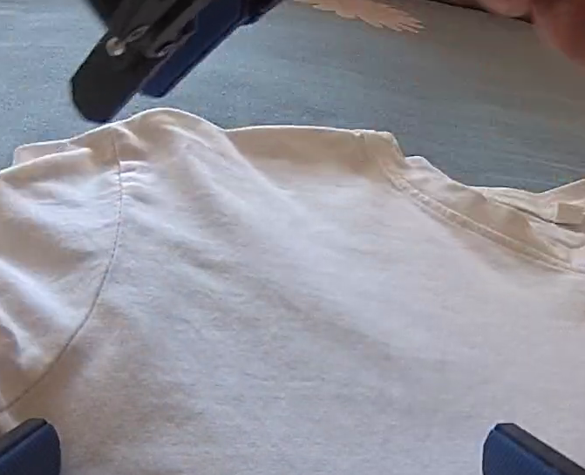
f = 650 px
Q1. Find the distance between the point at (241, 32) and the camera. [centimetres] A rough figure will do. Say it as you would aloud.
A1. Forty-seven centimetres

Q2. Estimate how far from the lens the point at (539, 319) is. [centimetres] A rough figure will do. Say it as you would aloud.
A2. Twenty-four centimetres

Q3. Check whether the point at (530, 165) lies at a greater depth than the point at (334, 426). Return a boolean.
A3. True

